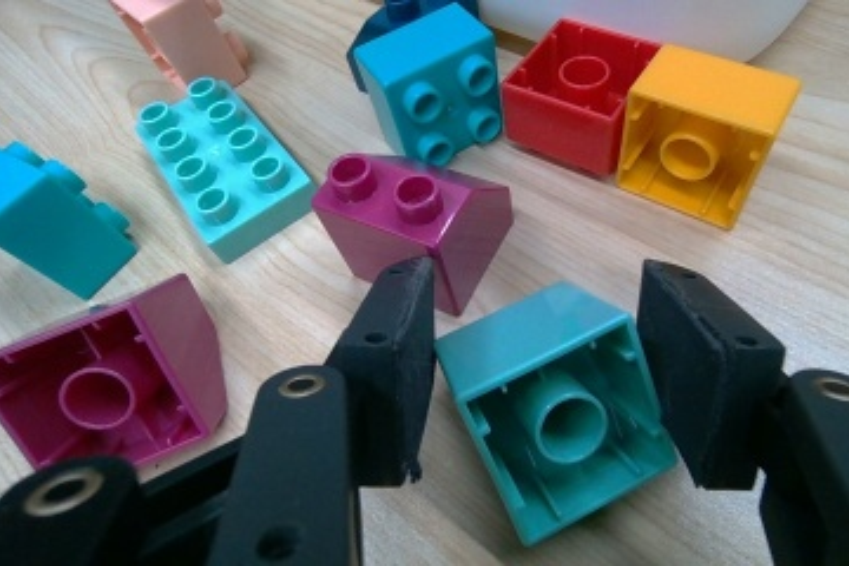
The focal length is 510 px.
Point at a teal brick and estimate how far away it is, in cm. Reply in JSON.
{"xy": [239, 182], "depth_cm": 14.2}
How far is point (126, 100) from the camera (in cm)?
18.4
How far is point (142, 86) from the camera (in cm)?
18.8
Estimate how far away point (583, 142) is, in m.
0.129
